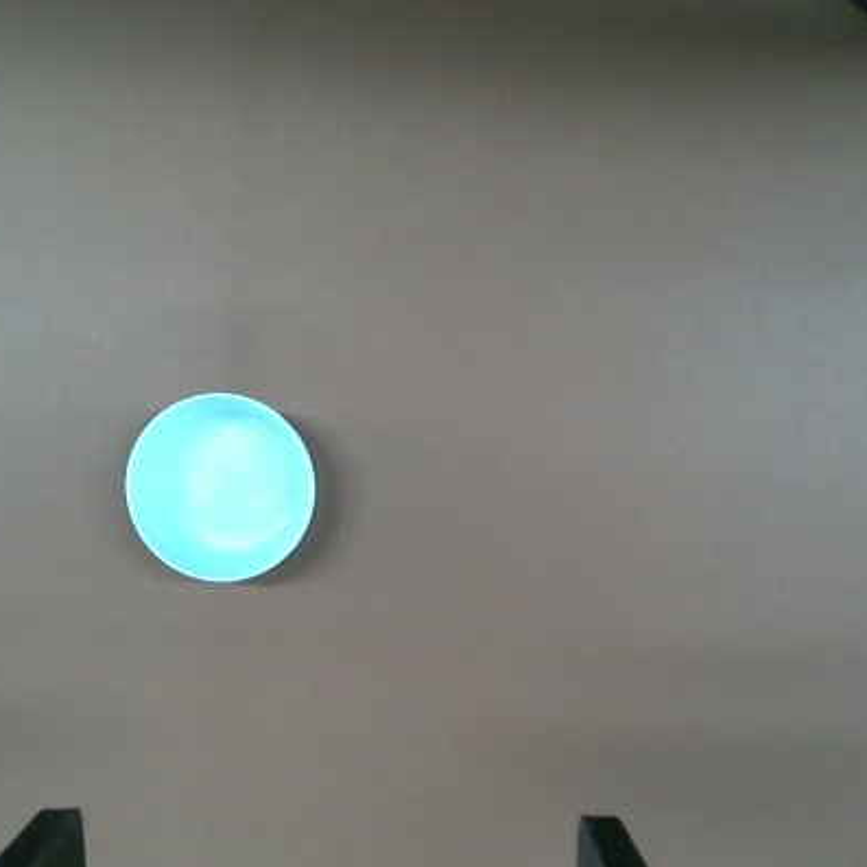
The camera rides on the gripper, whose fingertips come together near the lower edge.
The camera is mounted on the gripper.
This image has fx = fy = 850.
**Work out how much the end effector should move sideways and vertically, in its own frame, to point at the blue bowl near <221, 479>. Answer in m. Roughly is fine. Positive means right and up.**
[-0.10, 0.04]

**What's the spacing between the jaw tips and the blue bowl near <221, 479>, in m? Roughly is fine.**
0.43

